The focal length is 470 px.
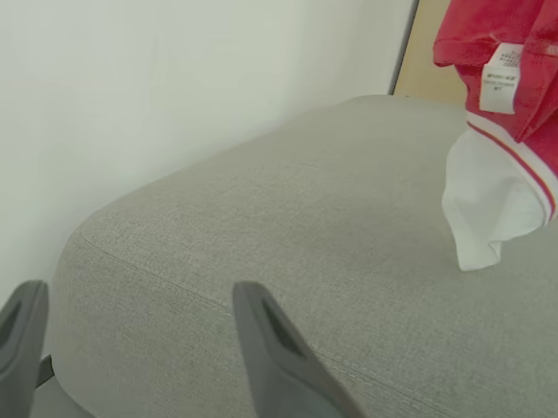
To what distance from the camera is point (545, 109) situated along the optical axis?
1.192ft

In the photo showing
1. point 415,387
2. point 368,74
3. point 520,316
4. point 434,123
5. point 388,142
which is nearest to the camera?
point 415,387

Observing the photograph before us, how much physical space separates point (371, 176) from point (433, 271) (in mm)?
197

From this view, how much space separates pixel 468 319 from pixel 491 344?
0.026m

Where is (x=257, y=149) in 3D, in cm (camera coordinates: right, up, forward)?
(-3.2, 8.8, 71.4)

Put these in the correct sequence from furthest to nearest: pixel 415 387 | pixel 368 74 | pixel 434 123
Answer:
1. pixel 368 74
2. pixel 434 123
3. pixel 415 387

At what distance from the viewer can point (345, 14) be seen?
1240 mm

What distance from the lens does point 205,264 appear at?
43.3cm

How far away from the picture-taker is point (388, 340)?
0.383 m

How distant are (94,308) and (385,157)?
44.9cm

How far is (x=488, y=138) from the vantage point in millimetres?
392

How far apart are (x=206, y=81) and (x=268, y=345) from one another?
74.8cm

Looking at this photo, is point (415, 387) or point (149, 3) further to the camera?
point (149, 3)

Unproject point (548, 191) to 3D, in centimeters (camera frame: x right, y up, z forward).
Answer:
(18.2, 1.1, 37.9)

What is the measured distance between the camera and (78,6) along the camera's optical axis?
50.2cm

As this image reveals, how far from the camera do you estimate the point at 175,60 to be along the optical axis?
2.283ft

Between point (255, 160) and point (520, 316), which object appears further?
point (255, 160)

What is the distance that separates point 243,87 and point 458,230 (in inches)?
22.40

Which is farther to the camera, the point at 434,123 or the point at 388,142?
the point at 434,123

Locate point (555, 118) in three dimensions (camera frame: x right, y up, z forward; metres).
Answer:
(0.184, 0.062, 0.376)

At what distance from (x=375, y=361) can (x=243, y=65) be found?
2.119 feet

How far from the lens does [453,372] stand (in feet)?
1.206

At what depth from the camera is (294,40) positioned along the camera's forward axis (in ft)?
3.395
